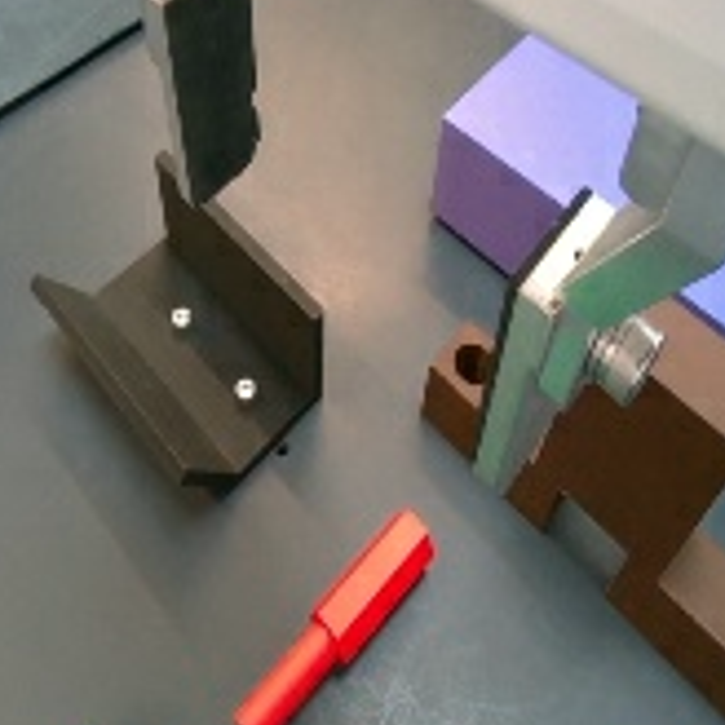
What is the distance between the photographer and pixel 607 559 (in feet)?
1.054

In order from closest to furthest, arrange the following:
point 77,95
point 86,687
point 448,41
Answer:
1. point 86,687
2. point 77,95
3. point 448,41

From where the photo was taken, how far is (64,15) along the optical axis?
0.466 metres

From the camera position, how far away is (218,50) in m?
0.136

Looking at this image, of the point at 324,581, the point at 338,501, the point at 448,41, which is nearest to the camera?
the point at 324,581

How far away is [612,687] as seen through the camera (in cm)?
29.2

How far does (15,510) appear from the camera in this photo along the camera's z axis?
31.0 cm

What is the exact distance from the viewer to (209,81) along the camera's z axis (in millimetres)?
138

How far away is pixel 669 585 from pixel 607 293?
0.719ft

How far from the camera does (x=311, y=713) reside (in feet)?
0.908

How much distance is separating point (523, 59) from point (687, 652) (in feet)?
0.831

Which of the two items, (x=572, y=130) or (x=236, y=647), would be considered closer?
(x=236, y=647)

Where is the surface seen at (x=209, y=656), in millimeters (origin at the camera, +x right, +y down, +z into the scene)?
(-65, 94, 285)

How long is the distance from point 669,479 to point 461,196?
18.1cm

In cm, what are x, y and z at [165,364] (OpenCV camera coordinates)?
(-10.1, 0.1, 34.9)

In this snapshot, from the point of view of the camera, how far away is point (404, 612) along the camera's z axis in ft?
0.988

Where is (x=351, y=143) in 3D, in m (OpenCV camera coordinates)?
(-0.008, -0.104, 0.452)

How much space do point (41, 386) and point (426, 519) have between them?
0.202 meters

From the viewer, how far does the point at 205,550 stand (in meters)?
0.308

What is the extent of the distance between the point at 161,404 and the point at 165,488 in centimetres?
3.0

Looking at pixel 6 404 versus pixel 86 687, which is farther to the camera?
pixel 6 404

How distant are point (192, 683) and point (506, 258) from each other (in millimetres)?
239

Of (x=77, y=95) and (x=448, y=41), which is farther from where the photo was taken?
(x=448, y=41)
